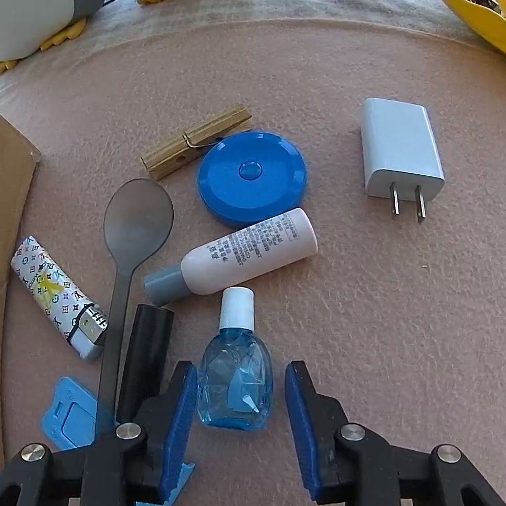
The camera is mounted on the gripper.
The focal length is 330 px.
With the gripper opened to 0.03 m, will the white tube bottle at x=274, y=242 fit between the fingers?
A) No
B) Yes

B

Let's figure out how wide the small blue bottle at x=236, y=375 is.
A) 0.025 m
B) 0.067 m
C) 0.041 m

A

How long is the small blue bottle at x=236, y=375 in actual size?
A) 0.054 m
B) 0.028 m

A

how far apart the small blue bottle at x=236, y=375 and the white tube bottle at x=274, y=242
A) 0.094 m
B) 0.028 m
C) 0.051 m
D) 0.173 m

C

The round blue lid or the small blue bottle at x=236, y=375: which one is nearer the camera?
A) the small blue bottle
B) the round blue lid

A

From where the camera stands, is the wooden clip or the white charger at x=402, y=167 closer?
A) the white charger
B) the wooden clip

A

